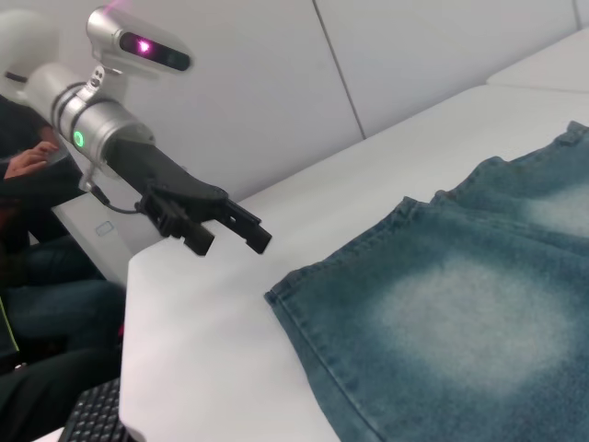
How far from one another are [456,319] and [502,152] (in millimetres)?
281

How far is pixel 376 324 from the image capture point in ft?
1.383

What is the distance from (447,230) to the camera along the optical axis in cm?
49.9

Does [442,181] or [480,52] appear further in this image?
[480,52]

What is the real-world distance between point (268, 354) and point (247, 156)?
1.459ft

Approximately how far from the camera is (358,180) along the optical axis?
2.351ft

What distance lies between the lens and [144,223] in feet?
2.769

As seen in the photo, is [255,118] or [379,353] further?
[255,118]

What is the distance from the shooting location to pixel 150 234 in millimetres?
851

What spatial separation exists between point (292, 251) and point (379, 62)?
387 mm

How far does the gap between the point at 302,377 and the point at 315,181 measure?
42.0 cm

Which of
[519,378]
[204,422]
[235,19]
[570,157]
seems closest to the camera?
[519,378]

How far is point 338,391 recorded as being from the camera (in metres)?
0.372

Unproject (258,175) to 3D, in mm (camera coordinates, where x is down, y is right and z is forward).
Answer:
(-72, -65, 852)

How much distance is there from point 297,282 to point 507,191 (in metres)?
0.212

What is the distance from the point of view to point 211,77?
0.787 m

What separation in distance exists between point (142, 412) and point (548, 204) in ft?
1.227

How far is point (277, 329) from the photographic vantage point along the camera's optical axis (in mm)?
475

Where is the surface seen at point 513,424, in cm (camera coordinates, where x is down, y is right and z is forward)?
(10.6, 11.2, 29.6)

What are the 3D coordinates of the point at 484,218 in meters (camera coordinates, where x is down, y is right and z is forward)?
(-0.003, 0.161, 0.490)

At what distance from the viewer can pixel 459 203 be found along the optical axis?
537mm

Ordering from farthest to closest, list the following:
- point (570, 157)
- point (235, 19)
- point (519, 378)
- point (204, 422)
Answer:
point (235, 19)
point (570, 157)
point (204, 422)
point (519, 378)
